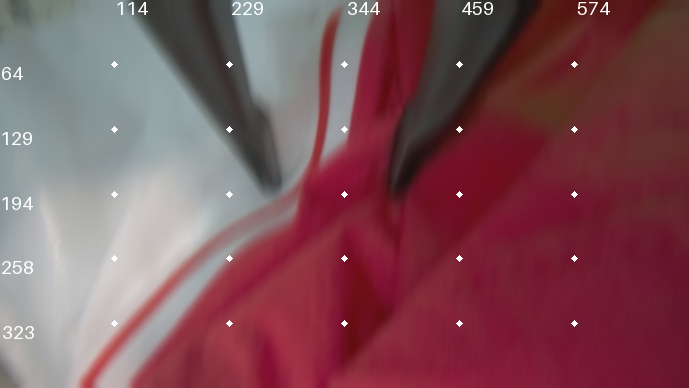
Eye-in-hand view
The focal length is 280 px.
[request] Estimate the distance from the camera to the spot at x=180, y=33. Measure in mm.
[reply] 55
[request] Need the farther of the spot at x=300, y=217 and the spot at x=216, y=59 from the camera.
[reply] spot at x=300, y=217
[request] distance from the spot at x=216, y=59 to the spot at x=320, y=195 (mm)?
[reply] 49
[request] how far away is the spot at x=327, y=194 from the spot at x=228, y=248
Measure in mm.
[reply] 39
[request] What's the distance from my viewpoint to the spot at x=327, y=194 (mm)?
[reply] 93
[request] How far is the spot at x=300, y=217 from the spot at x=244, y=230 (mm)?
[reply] 21
